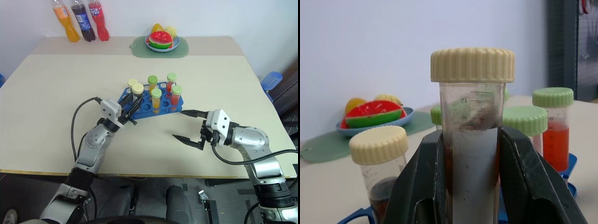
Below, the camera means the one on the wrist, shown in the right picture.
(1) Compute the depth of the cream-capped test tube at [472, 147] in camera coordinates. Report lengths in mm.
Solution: 82 mm
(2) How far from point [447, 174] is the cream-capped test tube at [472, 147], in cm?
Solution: 1.7 cm
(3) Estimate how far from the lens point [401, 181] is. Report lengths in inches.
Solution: 2.6 in
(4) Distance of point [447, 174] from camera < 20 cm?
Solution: yes
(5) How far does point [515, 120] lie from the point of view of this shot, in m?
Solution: 0.134 m
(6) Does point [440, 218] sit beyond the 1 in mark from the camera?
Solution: yes
